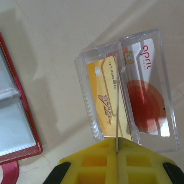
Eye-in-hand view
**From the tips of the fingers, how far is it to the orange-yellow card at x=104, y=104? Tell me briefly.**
The orange-yellow card at x=104, y=104 sits 0.067m from the gripper's fingertips.

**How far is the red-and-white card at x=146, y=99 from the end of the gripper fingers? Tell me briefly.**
Measured at the fingertips, my distance to the red-and-white card at x=146, y=99 is 0.058m.

